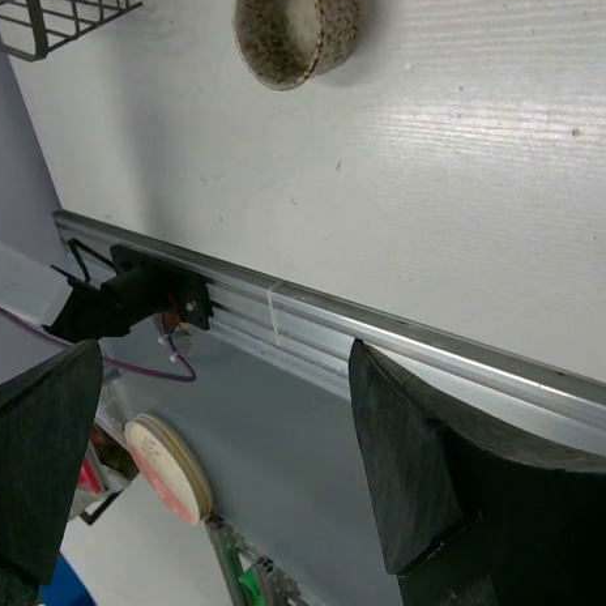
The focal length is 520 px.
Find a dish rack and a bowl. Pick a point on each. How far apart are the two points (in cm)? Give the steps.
Dish rack: pixel (41, 15), depth ≈ 35.2 cm
Bowl: pixel (297, 25), depth ≈ 32.3 cm
Difference across the image ≈ 17.5 cm
Depth difference = 35.2 - 32.3 = 2.9 cm
Straight-line distance = sqrt(difference across the image^2 + depth difference^2) = sqrt(17.5^2 + 2.9^2) = 17.7 cm
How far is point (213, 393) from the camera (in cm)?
67.6
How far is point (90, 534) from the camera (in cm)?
207.6
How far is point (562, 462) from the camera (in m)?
0.063
